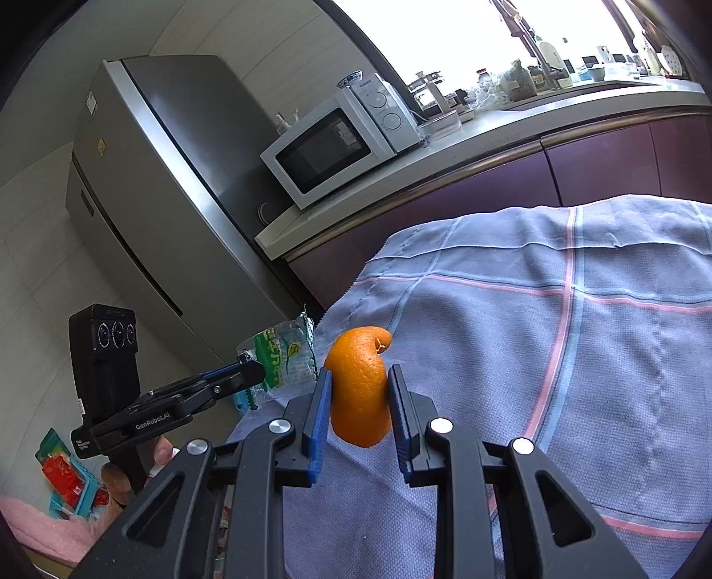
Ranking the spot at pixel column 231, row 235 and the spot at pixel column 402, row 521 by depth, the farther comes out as the spot at pixel column 231, row 235.
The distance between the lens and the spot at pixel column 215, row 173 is 25.9 inches.
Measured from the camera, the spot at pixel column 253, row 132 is 33.1 inches away.
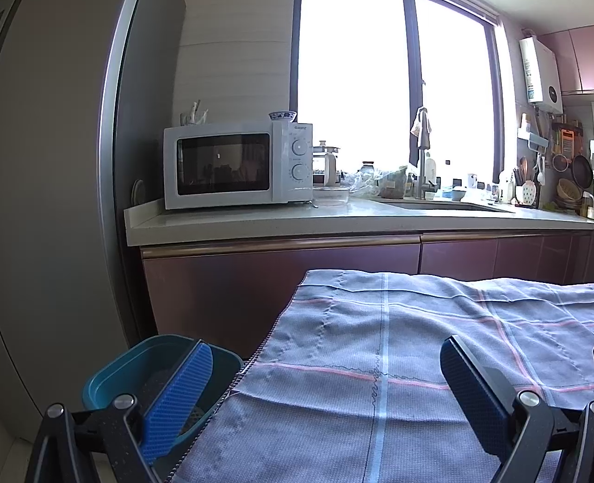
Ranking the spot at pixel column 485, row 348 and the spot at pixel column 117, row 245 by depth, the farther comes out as the spot at pixel column 117, row 245.
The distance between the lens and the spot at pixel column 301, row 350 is 11.2 inches.
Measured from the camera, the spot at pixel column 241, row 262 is 25.3 inches away.
